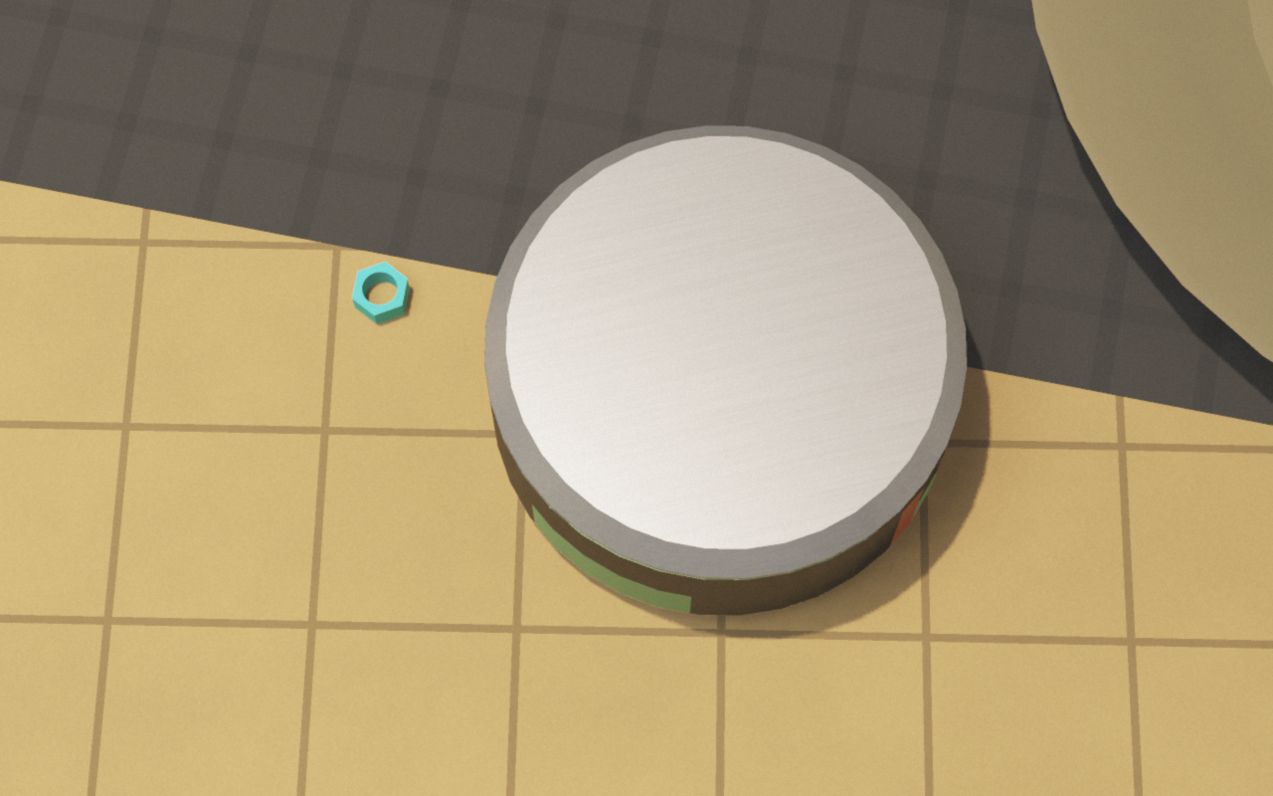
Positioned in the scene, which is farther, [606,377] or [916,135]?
[916,135]

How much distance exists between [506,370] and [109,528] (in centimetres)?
8.5

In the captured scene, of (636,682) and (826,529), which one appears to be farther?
(636,682)

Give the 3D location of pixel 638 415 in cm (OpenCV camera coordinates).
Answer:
(0.0, 0.3, 41.5)

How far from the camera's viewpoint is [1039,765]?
0.431m

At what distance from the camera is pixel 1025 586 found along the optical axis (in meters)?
0.442

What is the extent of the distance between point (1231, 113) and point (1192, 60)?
0.51 inches

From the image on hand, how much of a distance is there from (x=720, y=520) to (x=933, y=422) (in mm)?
41

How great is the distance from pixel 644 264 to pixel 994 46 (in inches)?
3.90

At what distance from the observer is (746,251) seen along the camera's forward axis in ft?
1.396

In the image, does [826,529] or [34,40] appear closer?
[826,529]

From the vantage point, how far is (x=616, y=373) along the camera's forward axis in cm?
41.8

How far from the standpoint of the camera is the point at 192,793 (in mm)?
429

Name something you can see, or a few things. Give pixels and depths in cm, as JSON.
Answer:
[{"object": "can", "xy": [723, 368], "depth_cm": 41.8}]

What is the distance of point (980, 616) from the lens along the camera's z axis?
440mm

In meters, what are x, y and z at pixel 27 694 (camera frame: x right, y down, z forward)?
(-0.110, 0.053, 0.435)

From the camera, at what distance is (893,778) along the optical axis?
0.430 m

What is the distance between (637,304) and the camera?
0.422 metres
